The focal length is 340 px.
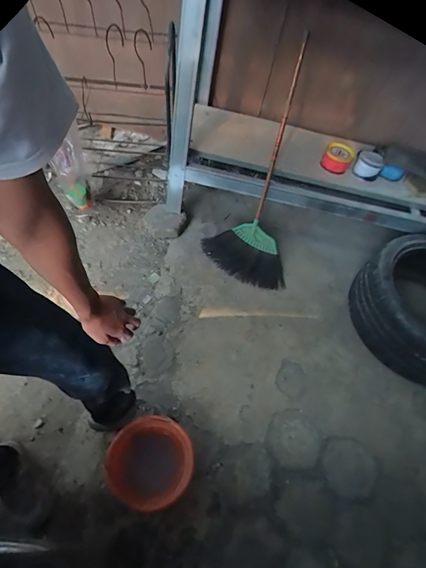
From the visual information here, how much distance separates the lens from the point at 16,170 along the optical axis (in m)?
0.302

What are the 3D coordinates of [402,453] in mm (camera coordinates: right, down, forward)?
(655, 587, 1171)

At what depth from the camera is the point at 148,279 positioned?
5.027ft

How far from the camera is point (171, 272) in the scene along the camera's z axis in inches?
59.54

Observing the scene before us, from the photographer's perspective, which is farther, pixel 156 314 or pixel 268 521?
pixel 156 314

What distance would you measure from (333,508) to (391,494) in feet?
0.866

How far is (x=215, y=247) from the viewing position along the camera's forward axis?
5.262ft

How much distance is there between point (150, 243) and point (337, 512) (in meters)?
1.263

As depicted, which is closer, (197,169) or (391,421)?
(391,421)

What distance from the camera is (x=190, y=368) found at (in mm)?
1272

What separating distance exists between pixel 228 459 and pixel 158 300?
2.229 ft

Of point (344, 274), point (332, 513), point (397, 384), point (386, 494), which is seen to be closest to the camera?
point (332, 513)

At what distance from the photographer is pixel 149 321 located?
139.9cm

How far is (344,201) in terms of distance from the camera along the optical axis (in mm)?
1401

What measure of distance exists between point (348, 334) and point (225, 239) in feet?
2.256

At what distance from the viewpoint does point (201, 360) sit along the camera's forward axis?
4.245 ft

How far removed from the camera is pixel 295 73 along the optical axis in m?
1.240

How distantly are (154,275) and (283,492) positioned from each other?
97.6cm

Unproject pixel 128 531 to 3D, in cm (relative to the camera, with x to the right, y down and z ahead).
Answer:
(-24.8, 72.6, 99.1)

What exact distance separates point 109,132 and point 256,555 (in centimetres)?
202.9

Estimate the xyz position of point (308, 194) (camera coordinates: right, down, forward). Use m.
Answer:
(0.401, -0.376, 1.422)

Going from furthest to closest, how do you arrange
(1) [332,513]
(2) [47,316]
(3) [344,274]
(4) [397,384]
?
1. (3) [344,274]
2. (4) [397,384]
3. (1) [332,513]
4. (2) [47,316]

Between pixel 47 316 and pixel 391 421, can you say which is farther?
pixel 391 421
